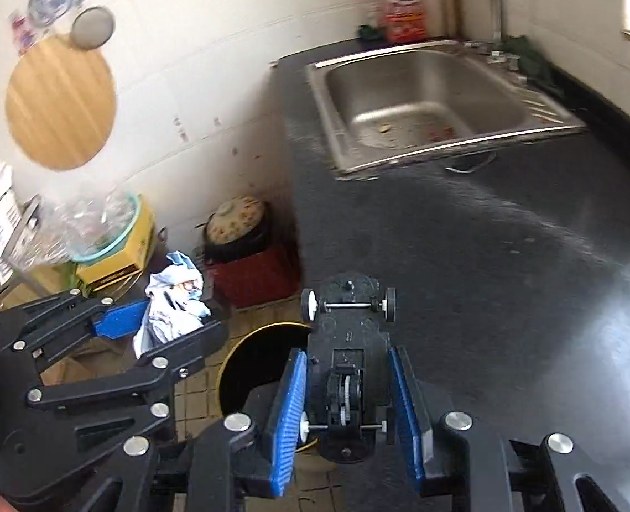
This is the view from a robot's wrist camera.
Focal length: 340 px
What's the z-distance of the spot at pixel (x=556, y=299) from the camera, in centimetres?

24.3 centimetres from the camera.

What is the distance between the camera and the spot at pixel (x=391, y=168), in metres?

It's 0.409 metres away.

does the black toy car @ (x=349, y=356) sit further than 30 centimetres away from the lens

no

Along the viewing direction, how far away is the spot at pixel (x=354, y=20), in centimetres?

About 82.4 centimetres from the camera.

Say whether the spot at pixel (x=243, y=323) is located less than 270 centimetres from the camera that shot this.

yes

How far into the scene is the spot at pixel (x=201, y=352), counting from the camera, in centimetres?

It's 15.9 centimetres away.

